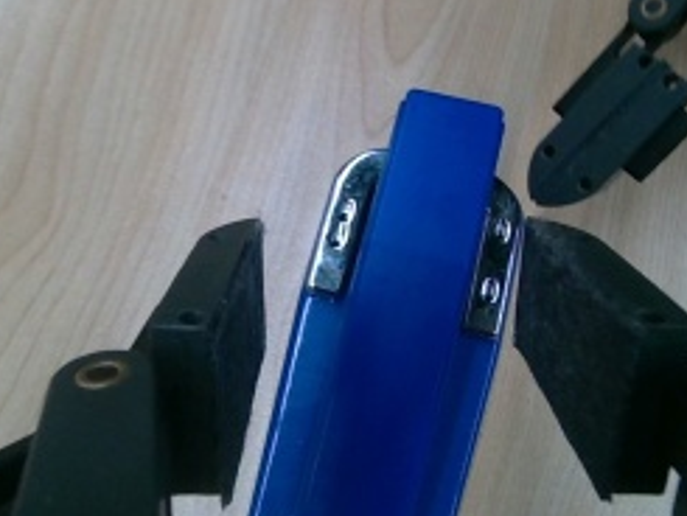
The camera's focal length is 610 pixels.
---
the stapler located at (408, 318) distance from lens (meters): 0.13
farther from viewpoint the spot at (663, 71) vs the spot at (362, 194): spot at (362, 194)
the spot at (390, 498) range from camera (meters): 0.12
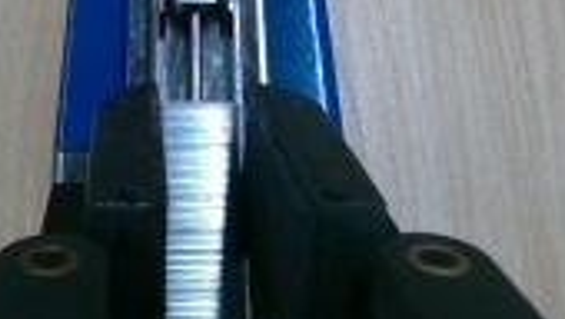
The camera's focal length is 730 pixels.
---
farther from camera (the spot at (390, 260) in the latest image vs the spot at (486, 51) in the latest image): spot at (486, 51) in the latest image
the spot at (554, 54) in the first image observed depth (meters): 0.20
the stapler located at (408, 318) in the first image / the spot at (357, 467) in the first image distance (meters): 0.03
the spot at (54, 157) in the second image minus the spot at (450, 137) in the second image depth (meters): -0.02
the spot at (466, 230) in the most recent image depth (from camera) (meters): 0.15
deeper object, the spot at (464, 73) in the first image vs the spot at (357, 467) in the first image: spot at (464, 73) in the first image
